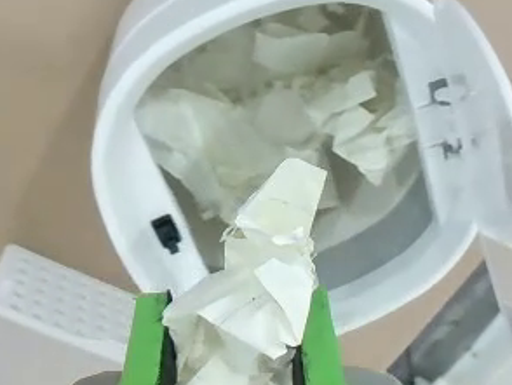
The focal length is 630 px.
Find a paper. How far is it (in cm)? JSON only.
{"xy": [237, 324], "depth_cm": 12.8}
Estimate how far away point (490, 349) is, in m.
1.544
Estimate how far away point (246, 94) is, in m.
0.263
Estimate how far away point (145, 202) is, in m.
0.202
